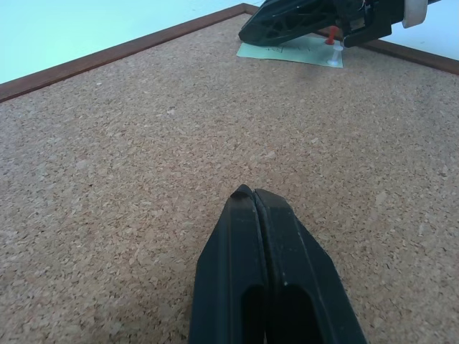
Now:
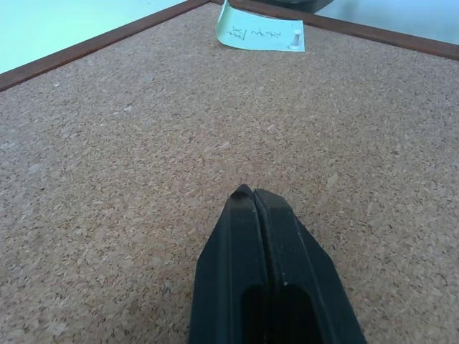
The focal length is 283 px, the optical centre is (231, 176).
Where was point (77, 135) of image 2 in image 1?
[122, 134]
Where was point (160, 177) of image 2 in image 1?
[207, 182]
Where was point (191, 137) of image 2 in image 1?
[235, 145]
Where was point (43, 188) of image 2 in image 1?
[91, 185]
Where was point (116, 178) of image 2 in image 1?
[163, 180]
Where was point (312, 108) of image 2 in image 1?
[354, 124]
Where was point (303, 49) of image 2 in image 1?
[341, 65]
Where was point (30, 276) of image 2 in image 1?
[83, 272]
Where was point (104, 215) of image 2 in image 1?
[153, 216]
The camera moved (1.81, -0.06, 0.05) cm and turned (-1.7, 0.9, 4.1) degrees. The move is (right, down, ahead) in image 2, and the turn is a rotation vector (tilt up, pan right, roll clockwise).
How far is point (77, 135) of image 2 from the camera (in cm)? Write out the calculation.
Same point in image 1: (122, 134)
Lens distortion: small
Without the rotation = (122, 134) rotated by (1.7, -0.9, -4.1) degrees = (113, 133)
Disparity in x = 113 - 77 = 36 px
Pixels from centre = 113 - 231 = -118 px
Depth = (focal length × move right - pixels from centre × move ahead) / disparity = (283 × 1.81 - (-118) × 0.05) / 36 = (512.23 - (-5.9)) / 36 = 518.13 / 36 = 14.4 cm
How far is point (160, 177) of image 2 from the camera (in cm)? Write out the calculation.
Same point in image 1: (207, 182)
Lens distortion: small
Without the rotation = (207, 182) rotated by (1.7, -0.9, -4.1) degrees = (203, 175)
Disparity in x = 203 - 160 = 43 px
Pixels from centre = 203 - 231 = -28 px
Depth = (focal length × move right - pixels from centre × move ahead) / disparity = (283 × 1.81 - (-28) × 0.05) / 43 = (512.23 - (-1.4)) / 43 = 513.63 / 43 = 11.9 cm
